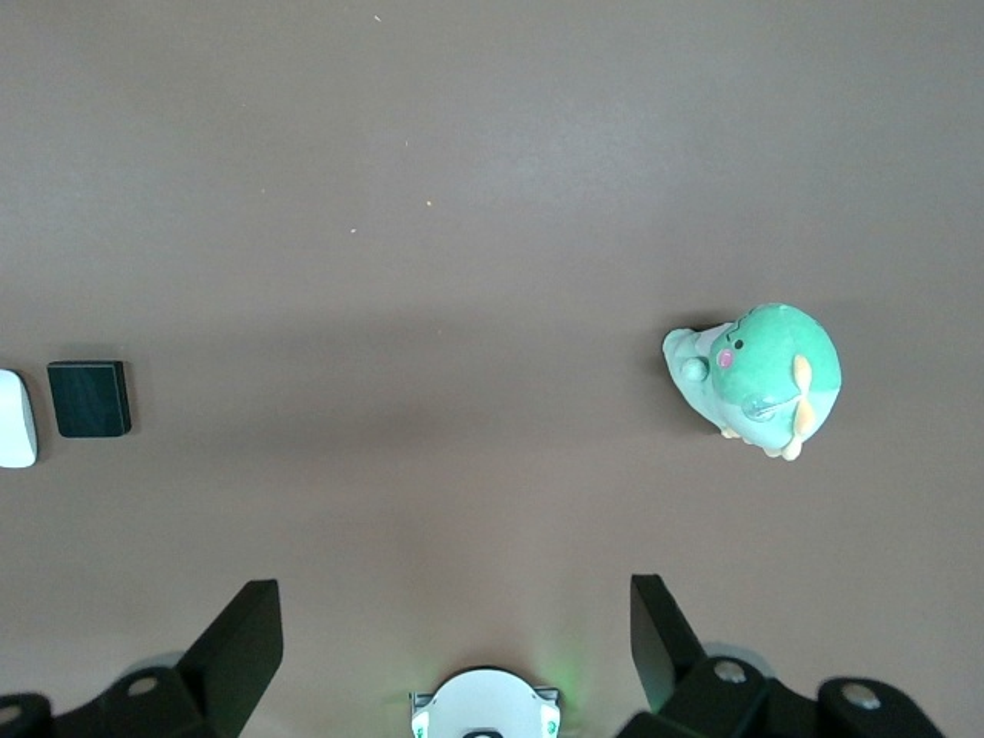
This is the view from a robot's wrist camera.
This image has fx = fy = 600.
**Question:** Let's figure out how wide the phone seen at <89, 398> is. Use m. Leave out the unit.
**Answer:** 0.079

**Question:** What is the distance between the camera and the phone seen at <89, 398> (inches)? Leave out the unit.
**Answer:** 24.9

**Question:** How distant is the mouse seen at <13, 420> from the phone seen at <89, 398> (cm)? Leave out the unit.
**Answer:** 9.1

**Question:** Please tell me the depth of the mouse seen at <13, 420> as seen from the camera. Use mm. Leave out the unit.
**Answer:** 640

